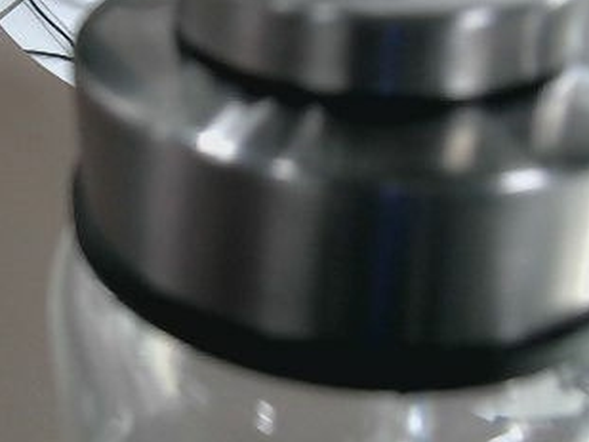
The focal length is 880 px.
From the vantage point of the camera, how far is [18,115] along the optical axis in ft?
1.64

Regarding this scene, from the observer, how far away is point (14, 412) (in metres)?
0.35

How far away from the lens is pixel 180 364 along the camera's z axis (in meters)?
0.30

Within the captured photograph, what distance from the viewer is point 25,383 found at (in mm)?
364

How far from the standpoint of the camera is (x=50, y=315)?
40.1cm

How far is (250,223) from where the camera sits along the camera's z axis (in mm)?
305

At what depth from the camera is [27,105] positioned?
513mm
